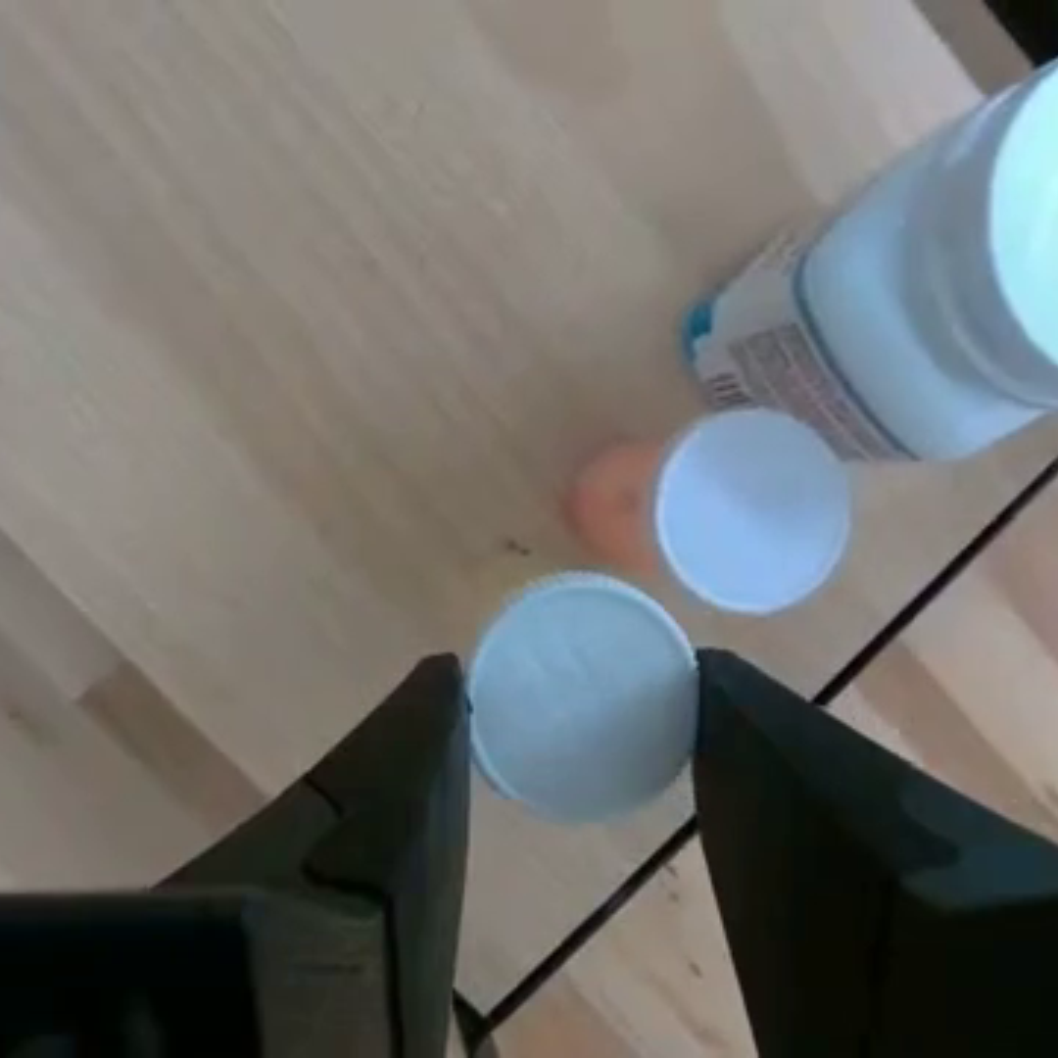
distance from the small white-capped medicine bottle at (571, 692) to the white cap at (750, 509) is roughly four centimetres
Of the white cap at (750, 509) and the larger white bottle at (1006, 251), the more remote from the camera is the white cap.
